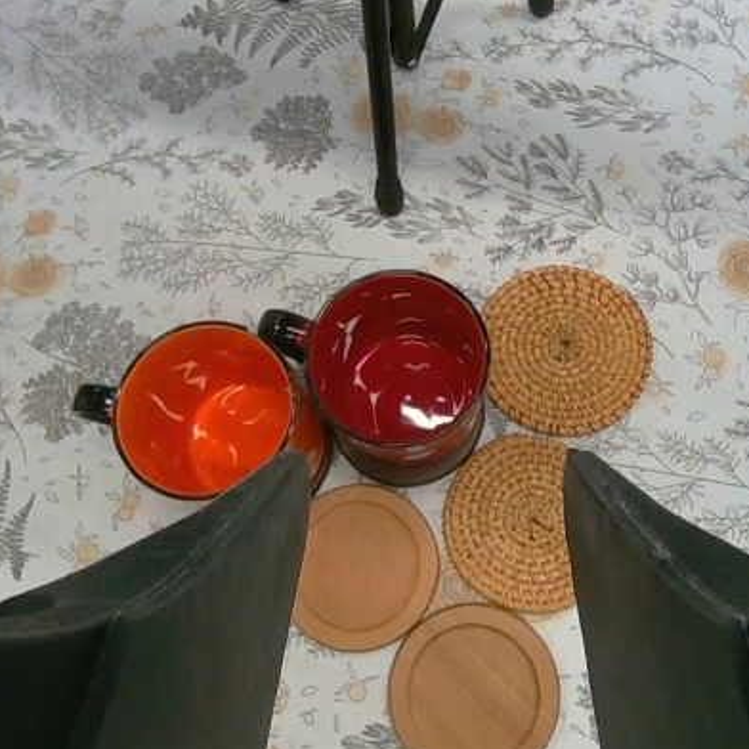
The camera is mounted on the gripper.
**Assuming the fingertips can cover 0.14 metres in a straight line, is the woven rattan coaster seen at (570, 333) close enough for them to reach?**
no

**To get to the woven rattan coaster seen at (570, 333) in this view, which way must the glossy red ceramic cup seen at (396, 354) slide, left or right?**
right

